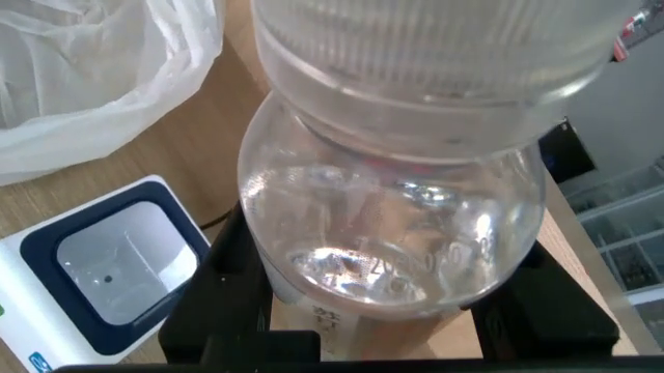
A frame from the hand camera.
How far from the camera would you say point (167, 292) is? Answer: 21.8 cm
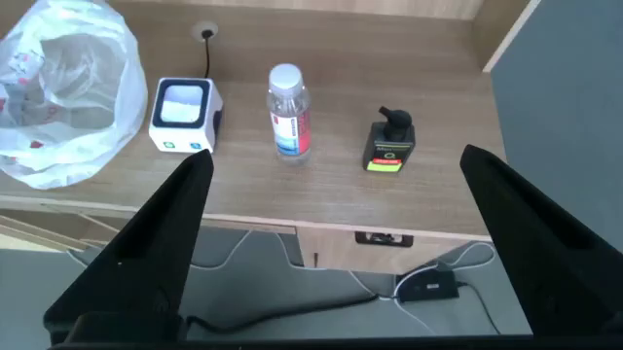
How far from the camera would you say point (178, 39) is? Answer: 66.3 cm
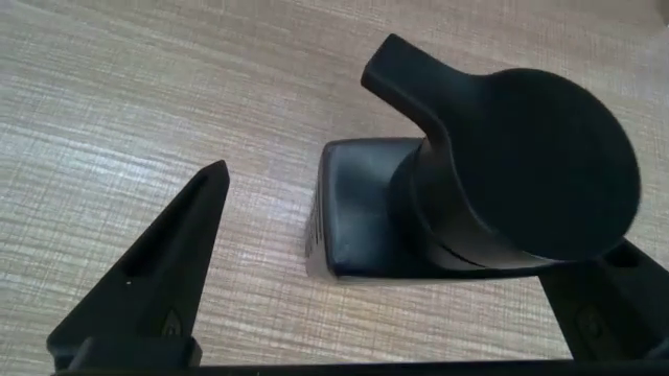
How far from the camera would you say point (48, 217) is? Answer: 16.2 cm
